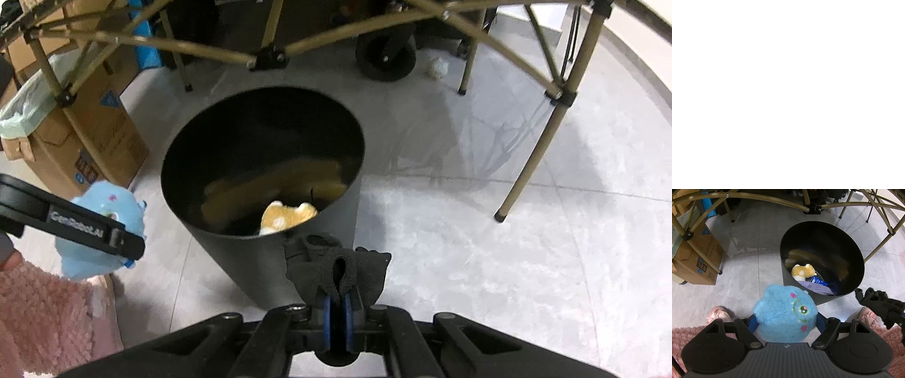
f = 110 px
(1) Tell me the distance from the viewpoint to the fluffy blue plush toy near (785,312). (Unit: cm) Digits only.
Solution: 12.5
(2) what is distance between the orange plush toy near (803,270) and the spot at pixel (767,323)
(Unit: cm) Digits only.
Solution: 35.8
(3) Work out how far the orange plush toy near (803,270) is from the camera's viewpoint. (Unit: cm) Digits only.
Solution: 45.1
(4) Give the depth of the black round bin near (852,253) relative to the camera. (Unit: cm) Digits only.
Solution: 26.6
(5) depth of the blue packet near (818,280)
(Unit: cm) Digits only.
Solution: 47.2
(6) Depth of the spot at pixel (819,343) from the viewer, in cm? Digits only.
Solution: 6.1
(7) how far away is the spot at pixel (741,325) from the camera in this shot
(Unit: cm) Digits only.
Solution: 8.3
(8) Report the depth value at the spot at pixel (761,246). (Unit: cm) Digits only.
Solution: 55.4
